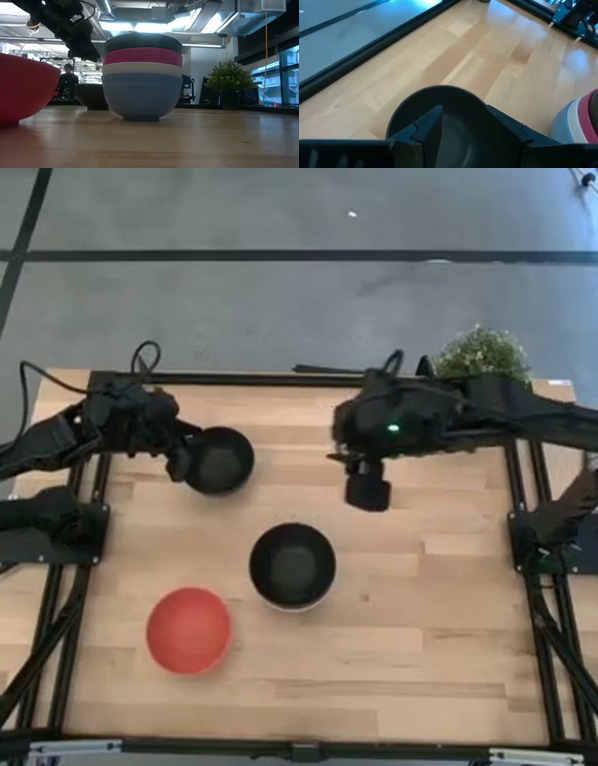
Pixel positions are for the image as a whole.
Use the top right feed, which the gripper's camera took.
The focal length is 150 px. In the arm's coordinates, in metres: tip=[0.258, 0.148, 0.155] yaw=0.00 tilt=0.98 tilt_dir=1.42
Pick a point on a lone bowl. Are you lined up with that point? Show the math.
Lone bowl: at (458, 103)
Going straight down, the gripper lands at: (433, 156)
Error right in the picture ≈ 0.029 m
Error up in the picture ≈ 0.073 m
Picture right, in the arm's axes = (cos(yaw), sin(yaw)) = (cos(0.00), sin(0.00)) = (1.000, 0.000)
Picture up, in the arm's axes = (-sin(yaw), cos(yaw)) = (0.000, 1.000)
Move = error right × picture right + error up × picture up = 0.029 × (1.000, 0.000) + 0.073 × (0.000, 1.000) = (0.029, 0.073) m
Goal = tip + move = (0.258, 0.148) + (0.029, 0.073) = (0.287, 0.221) m
Length of the move = √(0.029² + 0.073²) = 0.079 m
Lined up (within 0.02 m)? 0.079 ≥ 0.02, so no
